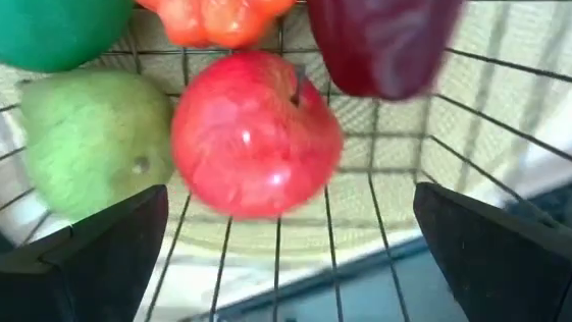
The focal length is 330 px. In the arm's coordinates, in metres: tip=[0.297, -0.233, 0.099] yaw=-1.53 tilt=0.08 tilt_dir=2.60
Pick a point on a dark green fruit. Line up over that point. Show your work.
Dark green fruit: at (34, 6)
Where the gripper would land: (289, 169)
Gap right in the picture ≈ -0.104 m
Gap up in the picture ≈ 0.059 m
Picture right, in the arm's axes = (cos(yaw), sin(yaw)) = (cos(-1.53), sin(-1.53)) = (0.041, -0.999)
Picture up, in the arm's axes = (-sin(yaw), cos(yaw)) = (0.999, 0.041)
Move = gap right × picture right + gap up × picture up = -0.104 × (0.041, -0.999) + 0.059 × (0.999, 0.041) = (0.055, 0.106) m
Target = tip + move = (0.297, -0.233) + (0.055, 0.106) = (0.352, -0.127) m
Distance to move = √(0.055² + 0.106²) = 0.119 m
Lined up already (within 0.02 m)? 0.119 ≥ 0.02, so no
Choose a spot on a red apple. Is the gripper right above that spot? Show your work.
Red apple: at (257, 133)
Where the gripper would land: (289, 169)
Gap right in the picture ≈ -0.012 m
Gap up in the picture ≈ 0.013 m
Picture right, in the arm's axes = (cos(yaw), sin(yaw)) = (cos(-1.53), sin(-1.53)) = (0.041, -0.999)
Picture up, in the arm's axes = (-sin(yaw), cos(yaw)) = (0.999, 0.041)
Move = gap right × picture right + gap up × picture up = -0.012 × (0.041, -0.999) + 0.013 × (0.999, 0.041) = (0.012, 0.013) m
Target = tip + move = (0.297, -0.233) + (0.012, 0.013) = (0.309, -0.220) m
Distance to move = √(0.012² + 0.013²) = 0.018 m
Lined up (within 0.02 m)? 0.018 < 0.02, so yes
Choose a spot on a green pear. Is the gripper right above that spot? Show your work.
Green pear: at (95, 144)
Where the gripper would land: (289, 169)
Gap right in the picture ≈ -0.088 m
Gap up in the picture ≈ 0.001 m
Picture right, in the arm's axes = (cos(yaw), sin(yaw)) = (cos(-1.53), sin(-1.53)) = (0.041, -0.999)
Picture up, in the arm's axes = (-sin(yaw), cos(yaw)) = (0.999, 0.041)
Move = gap right × picture right + gap up × picture up = -0.088 × (0.041, -0.999) + 0.001 × (0.999, 0.041) = (-0.003, 0.088) m
Target = tip + move = (0.297, -0.233) + (-0.003, 0.088) = (0.294, -0.145) m
Distance to move = √((-0.003)² + 0.088²) = 0.088 m
Lined up (within 0.02 m)? 0.088 ≥ 0.02, so no
